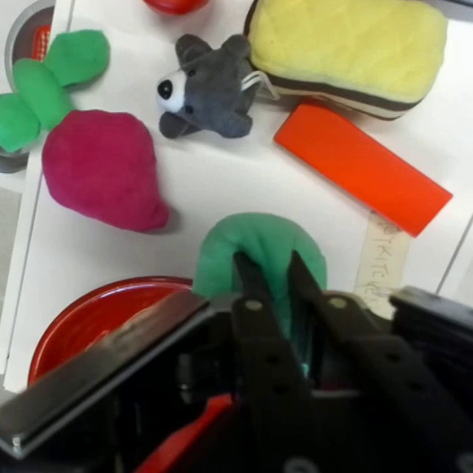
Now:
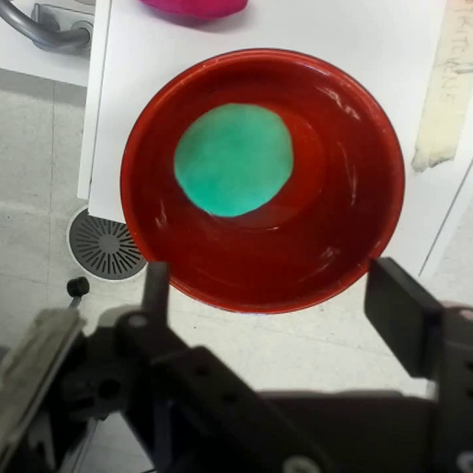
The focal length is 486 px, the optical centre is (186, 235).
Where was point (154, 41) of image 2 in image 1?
[78, 233]
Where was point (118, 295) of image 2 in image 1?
hidden
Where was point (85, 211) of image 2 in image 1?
hidden
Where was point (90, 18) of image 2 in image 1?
hidden
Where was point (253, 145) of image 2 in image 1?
hidden
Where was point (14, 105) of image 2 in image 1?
out of view
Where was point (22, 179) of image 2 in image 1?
out of view
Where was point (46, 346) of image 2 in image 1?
on the gripper
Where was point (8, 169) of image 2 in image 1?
out of view
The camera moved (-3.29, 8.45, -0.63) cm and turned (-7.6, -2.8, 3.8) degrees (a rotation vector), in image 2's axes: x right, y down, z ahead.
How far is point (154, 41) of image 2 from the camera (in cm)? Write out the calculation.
Same point in image 1: (78, 233)
Lens distortion: small
Without the rotation = (78, 233) rotated by (7.6, 2.8, -3.8) degrees = (100, 175)
Shift in y = 175 − 41 = 134 px
Pixels from centre = 175 − 235 = -60 px
Depth = (focal length × move down − pixels from centre × move ahead) / shift = (486 × 8.45 − (-60) × (-0.63)) / 134 = (4106.7 − 37.8) / 134 = 4068.9 / 134 = 30.4 cm
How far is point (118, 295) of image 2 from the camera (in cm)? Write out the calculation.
Same point in image 1: hidden, so can't triangulate
Depth by eye ≈ 138.1 cm
